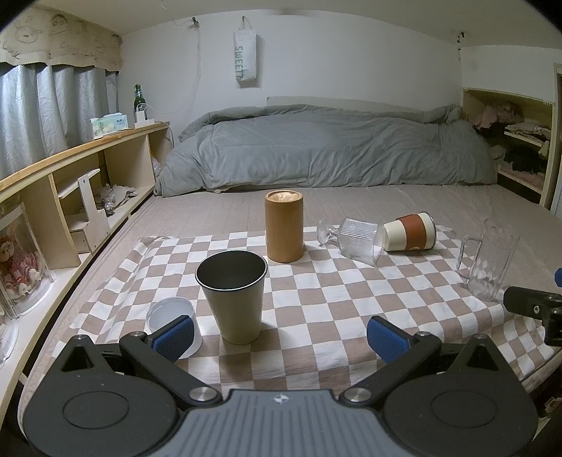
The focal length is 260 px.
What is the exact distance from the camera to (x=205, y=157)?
39.51 inches

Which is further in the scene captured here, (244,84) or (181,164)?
(244,84)

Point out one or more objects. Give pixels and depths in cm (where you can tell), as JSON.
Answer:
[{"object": "clear mug", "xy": [488, 257]}, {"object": "grey duvet", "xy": [334, 151], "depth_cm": 108.3}, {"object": "upright tan cylinder", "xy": [284, 225], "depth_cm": 44.7}, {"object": "grey metal cup", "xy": [232, 293], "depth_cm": 26.3}, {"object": "small white cup", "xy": [171, 309], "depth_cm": 31.7}, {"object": "brown band", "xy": [409, 232]}]

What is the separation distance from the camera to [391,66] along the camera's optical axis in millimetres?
1163

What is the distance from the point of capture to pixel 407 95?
49.61 inches

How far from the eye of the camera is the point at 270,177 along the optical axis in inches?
41.24

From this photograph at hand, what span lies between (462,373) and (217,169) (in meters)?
1.073

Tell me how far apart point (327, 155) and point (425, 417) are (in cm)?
114.8

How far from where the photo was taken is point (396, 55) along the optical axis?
1123mm

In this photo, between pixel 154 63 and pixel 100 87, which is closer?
pixel 100 87

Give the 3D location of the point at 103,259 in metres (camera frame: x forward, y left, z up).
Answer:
(0.581, 0.467, -0.011)

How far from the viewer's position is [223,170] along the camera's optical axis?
1013 mm

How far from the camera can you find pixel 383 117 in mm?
1227

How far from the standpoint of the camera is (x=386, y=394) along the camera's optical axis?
0.061 meters

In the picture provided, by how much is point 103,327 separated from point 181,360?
19.8cm

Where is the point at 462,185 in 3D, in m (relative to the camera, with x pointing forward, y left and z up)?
(1.125, -0.985, 0.376)

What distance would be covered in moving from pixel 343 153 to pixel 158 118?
101.3 cm
